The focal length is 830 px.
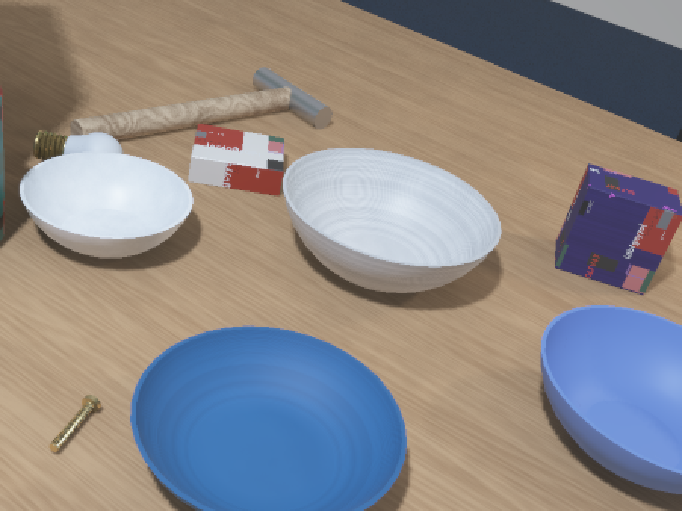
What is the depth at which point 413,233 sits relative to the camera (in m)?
0.753

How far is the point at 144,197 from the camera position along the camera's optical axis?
697 mm

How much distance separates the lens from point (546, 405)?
23.87 inches

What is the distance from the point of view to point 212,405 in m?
0.528

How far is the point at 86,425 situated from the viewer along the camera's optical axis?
50.1 cm

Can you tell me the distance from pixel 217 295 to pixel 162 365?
129 millimetres

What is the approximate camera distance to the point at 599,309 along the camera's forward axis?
630mm

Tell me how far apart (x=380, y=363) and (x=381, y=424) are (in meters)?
0.092

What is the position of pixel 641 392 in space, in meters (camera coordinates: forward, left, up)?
(0.631, -0.230, -0.104)

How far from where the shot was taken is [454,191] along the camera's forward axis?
2.454 feet

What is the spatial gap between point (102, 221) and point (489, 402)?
339 mm

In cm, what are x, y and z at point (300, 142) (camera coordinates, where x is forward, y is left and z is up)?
(88.1, 4.3, 11.9)

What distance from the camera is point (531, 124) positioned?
1.065 metres

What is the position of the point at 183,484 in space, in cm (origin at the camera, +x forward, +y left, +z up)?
(46.3, 8.8, -12.8)

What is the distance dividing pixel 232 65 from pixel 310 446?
62.2 cm

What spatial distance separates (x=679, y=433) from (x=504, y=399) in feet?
0.431

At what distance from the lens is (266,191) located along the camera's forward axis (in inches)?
30.46
